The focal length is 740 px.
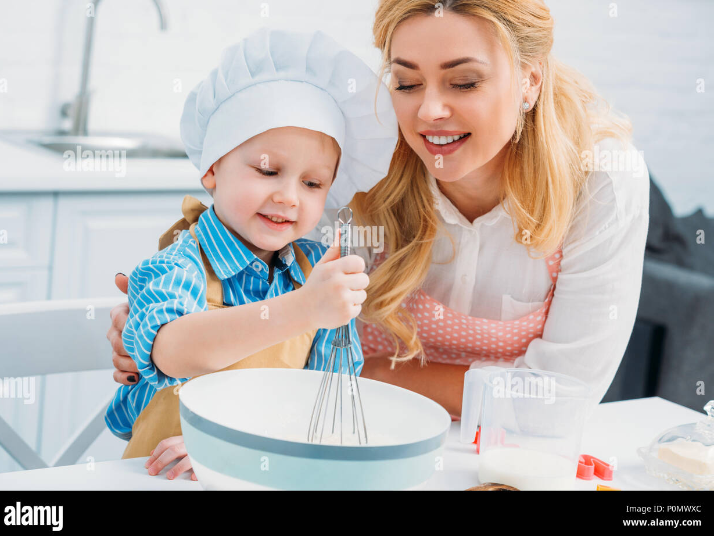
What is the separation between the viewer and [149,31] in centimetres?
231

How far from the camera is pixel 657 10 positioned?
308 cm

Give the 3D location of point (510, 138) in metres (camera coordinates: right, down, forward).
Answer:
(0.21, -0.18, 1.01)

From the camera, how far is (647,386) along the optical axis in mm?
2026

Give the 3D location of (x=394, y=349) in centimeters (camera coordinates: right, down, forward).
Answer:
(6, 13, 114)

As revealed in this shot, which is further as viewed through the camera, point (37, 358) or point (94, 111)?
point (94, 111)

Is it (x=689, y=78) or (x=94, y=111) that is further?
(x=689, y=78)

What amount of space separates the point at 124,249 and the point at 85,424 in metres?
0.75

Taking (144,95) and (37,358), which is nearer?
(37,358)

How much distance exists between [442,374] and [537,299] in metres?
0.18

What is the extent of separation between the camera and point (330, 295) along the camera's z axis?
0.62 meters

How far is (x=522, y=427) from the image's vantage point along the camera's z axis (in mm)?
690

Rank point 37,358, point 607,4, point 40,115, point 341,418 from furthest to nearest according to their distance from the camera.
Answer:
1. point 607,4
2. point 40,115
3. point 37,358
4. point 341,418

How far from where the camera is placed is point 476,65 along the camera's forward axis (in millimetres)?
915

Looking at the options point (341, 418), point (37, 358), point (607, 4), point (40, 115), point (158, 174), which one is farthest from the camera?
point (607, 4)

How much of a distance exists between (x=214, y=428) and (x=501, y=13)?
637 millimetres

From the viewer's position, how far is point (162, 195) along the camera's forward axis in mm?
1752

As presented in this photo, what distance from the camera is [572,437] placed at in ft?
2.19

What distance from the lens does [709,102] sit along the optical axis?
3.32 m

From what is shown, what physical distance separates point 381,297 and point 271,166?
312mm

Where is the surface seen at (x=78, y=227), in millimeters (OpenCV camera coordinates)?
(-622, -91, 1645)
